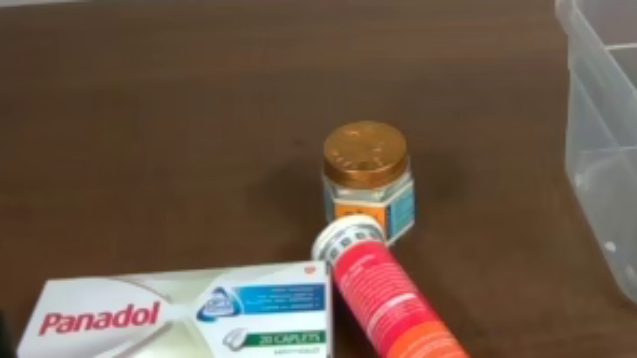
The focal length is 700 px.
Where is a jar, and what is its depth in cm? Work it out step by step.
Pixel: (368, 180)
Endpoints: (324, 181), (411, 181)
Span in the image = 411 - 324 = 87 px
Actual span: about 4.0 cm
Depth = focal length * actual span / span in the image = 700 * 4.0 / 87 = 32.2 cm
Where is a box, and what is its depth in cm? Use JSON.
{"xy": [195, 339], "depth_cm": 26.6}
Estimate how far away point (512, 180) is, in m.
0.380
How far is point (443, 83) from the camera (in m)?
0.467
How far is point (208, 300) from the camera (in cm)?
28.1
